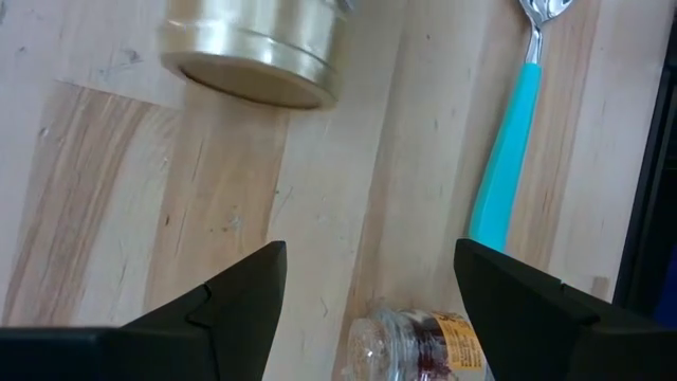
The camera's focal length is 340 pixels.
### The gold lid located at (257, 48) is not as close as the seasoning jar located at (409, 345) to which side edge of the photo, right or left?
Right.

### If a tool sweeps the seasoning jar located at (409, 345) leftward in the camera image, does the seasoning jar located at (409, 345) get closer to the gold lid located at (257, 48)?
Yes.

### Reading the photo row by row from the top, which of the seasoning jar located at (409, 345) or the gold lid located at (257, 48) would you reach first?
The gold lid.

